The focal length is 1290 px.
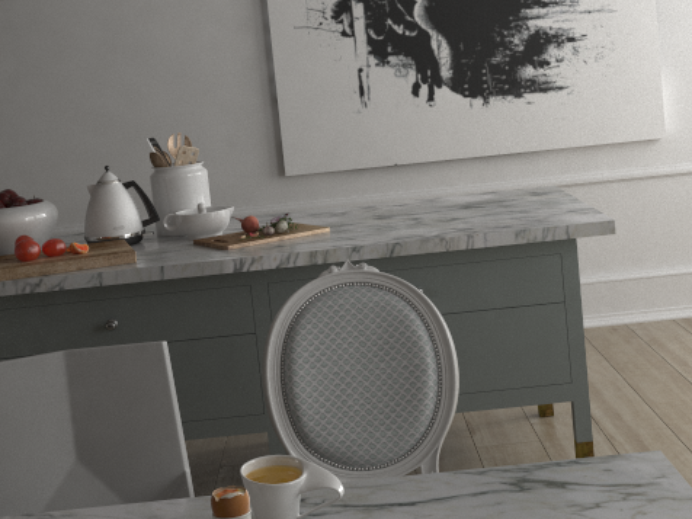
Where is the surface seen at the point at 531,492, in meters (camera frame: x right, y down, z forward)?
(0.26, 0.33, 1.83)

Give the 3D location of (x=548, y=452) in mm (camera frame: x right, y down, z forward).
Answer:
(592, 563, 3808)

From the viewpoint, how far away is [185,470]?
7.60ft

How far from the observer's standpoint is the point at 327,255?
3.32 m

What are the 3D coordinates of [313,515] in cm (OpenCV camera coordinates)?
(-5, 36, 183)

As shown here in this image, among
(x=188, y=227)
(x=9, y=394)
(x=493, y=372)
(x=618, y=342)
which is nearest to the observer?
(x=9, y=394)

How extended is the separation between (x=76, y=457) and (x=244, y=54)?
10.1 feet

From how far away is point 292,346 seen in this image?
2.37 metres

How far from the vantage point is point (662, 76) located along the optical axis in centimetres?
520

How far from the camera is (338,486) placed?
177cm

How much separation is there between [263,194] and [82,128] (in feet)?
2.56

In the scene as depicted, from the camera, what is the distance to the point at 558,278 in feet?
11.3

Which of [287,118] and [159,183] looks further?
[287,118]

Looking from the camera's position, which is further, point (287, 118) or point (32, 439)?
point (287, 118)

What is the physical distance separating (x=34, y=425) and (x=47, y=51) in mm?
3132

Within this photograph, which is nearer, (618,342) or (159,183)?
(159,183)

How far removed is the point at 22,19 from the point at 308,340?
3.21 meters

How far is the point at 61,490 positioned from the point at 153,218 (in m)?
1.56

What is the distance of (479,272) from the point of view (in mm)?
3423

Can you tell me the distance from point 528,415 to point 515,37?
5.50ft

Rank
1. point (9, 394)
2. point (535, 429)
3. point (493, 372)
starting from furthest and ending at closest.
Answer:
1. point (535, 429)
2. point (493, 372)
3. point (9, 394)

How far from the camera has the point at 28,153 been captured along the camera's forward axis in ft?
17.1

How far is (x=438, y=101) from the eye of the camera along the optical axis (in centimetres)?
516
